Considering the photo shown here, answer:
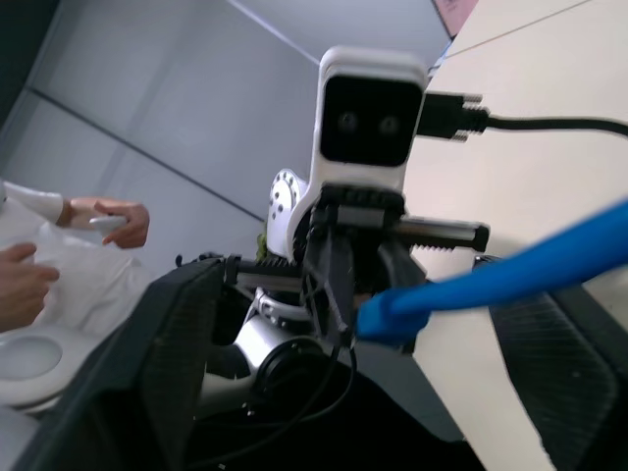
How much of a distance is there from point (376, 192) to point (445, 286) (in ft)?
0.299

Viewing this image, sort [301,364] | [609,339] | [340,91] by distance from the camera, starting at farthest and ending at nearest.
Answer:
[301,364] → [340,91] → [609,339]

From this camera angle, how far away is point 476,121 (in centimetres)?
17.7

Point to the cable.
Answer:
(491, 276)

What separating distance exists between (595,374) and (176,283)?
0.246 ft

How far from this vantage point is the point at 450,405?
0.276 m

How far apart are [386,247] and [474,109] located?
0.261 feet

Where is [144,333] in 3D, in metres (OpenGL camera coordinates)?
(-0.027, -0.016, -0.064)

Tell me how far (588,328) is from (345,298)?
7.0 cm

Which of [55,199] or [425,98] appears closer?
[425,98]

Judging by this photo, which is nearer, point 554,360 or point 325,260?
point 554,360

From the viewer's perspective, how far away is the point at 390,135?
159 mm

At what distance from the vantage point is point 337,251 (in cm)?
15.0

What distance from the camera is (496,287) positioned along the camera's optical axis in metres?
0.071

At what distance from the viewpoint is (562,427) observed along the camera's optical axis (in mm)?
67

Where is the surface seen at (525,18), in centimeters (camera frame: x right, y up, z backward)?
(27.4, 27.5, -48.5)

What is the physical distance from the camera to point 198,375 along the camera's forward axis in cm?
7.9

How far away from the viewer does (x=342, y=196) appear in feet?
0.544
